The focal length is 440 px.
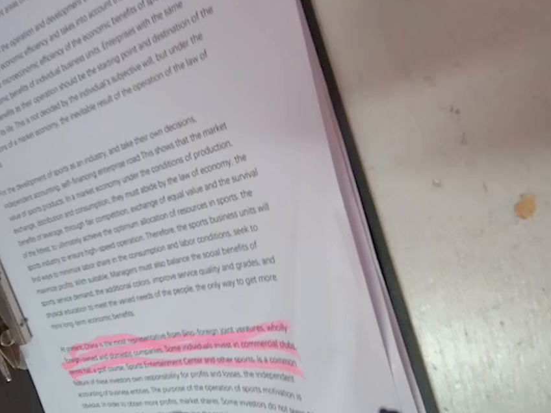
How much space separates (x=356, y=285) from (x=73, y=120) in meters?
0.14

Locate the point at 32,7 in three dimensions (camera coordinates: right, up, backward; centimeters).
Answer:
(-10.6, 8.2, -19.0)

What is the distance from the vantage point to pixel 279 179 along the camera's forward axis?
0.17 m

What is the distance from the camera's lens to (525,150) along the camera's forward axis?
0.13 meters

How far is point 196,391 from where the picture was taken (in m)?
0.21

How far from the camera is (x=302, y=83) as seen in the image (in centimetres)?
15.2

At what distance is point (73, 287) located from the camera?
0.23 meters

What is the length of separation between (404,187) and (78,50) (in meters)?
0.14

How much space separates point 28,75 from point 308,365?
0.17 metres

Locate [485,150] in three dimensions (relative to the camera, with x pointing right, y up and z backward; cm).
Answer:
(6.5, 1.7, -13.5)

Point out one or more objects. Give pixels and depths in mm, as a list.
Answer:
- files (150, 104): 179 mm

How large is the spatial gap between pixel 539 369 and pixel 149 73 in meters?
0.17

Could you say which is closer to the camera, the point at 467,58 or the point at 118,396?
the point at 467,58

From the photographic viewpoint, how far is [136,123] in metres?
0.18

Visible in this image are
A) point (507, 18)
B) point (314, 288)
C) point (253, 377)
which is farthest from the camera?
point (253, 377)

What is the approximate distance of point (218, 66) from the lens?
0.16 m

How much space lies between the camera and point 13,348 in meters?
0.26

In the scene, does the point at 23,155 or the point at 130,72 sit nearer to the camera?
the point at 130,72
